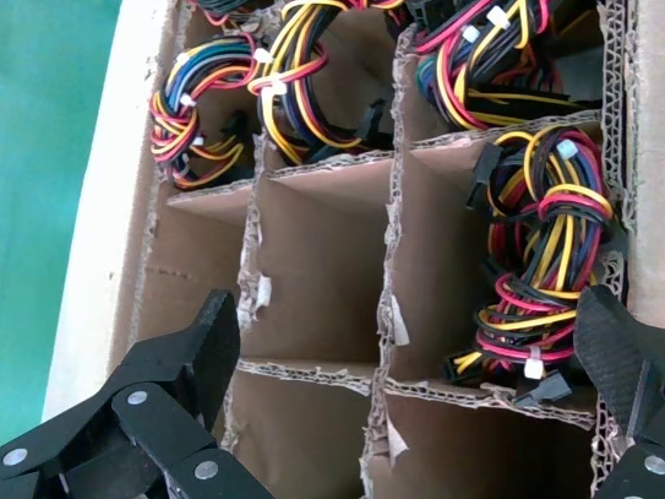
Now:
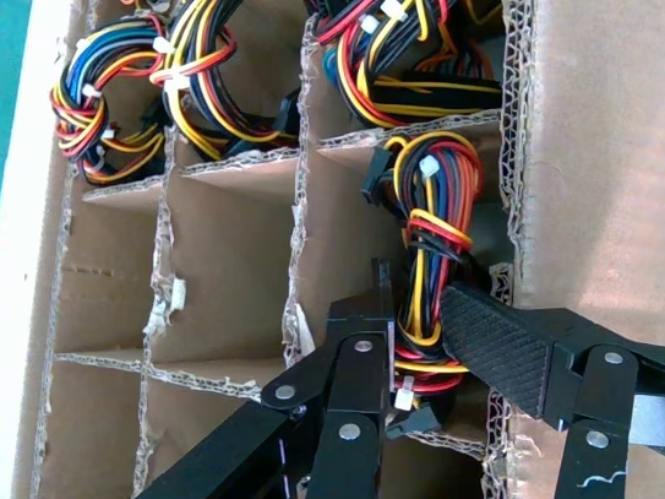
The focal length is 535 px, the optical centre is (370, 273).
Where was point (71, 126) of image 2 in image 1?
[166, 133]
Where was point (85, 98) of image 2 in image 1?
[181, 107]
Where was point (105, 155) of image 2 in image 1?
[189, 162]
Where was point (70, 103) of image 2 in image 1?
[167, 111]
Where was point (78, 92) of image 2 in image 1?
[177, 101]
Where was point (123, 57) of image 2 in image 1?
[217, 70]
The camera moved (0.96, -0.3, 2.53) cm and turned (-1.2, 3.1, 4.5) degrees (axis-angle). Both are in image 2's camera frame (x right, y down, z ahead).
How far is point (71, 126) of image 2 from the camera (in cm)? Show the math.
In image 1: (166, 133)
Lens distortion: small
Without the rotation = (166, 133) rotated by (1.2, -3.1, -4.5) degrees = (120, 136)
Disparity in x = 120 - 71 = 49 px
Pixels from centre = 120 - 370 = -250 px
Depth = (focal length · move right - pixels from centre · move ahead) / disparity = (535 · 0.96 - (-250) · 2.53) / 49 = (513.6 - (-632.5)) / 49 = 1146.1 / 49 = 23.4 cm
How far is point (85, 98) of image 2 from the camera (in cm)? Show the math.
In image 1: (181, 107)
Lens distortion: small
Without the rotation = (181, 107) rotated by (1.2, -3.1, -4.5) degrees = (133, 108)
Disparity in x = 133 - 85 = 48 px
Pixels from centre = 133 - 370 = -237 px
Depth = (focal length · move right - pixels from centre · move ahead) / disparity = (535 · 0.96 - (-237) · 2.53) / 48 = (513.6 - (-599.61)) / 48 = 1113.21 / 48 = 23.2 cm
